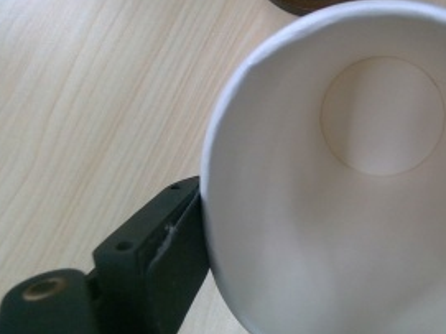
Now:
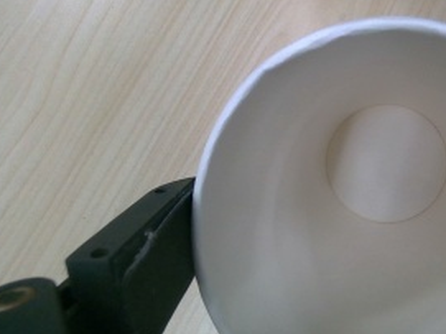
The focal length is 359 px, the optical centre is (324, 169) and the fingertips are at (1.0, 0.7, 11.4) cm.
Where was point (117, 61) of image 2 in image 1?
[107, 98]
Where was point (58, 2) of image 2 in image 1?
[48, 61]
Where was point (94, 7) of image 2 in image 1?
[80, 61]
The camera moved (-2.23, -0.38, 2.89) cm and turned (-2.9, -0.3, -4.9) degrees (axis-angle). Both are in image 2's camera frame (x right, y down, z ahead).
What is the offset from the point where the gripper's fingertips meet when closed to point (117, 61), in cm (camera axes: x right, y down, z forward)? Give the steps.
Match in image 1: (107, 98)
Lens distortion: small
Without the rotation = (107, 98) rotated by (2.9, 0.3, 4.9) degrees = (115, 61)
Parallax in x = 115 - 117 = -2 px, too small to triangulate
Estimated depth ≈ 20.1 cm
Right of the camera = (x - centre x) · depth / focal length = (117 - 324) · 20.1 / 359 = -11.6 cm
Down from the camera = (y - centre y) · depth / focal length = (61 - 169) · 20.1 / 359 = -6.0 cm
From the fingertips = (right, down, depth) - fingertips = (-11.6, -6.0, 20.1) - (1.0, 0.7, 11.4) = (-12.6, -6.7, 8.7) cm
Between the fingers? no
